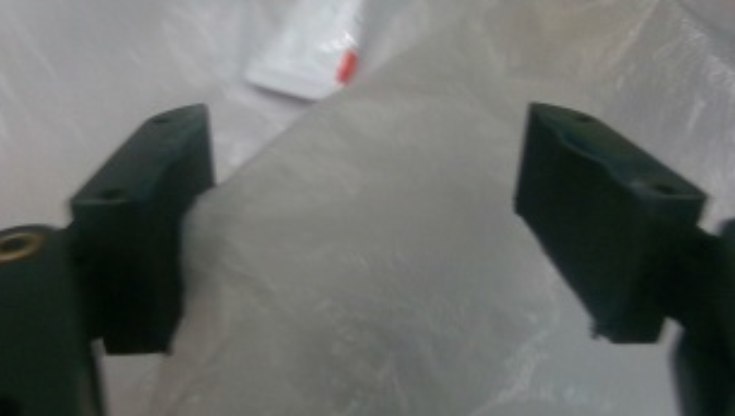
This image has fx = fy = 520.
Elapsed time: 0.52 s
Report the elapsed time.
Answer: The elapsed time is 0.52 s.
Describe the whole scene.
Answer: Two dark gripper jaws reach in from the left and right sides of a slightly blurry view. Between and beneath them is wrinkled, translucent plastic-like sheeting in a greyish tone. Near the top, a white item with a small red mark is partly in view.
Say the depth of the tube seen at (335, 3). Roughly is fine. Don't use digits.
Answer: Nineteen centimetres.
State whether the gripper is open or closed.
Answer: The gripper is open, with a wide gap between its two jaws.
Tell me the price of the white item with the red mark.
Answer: I can't tell its price from this photo.
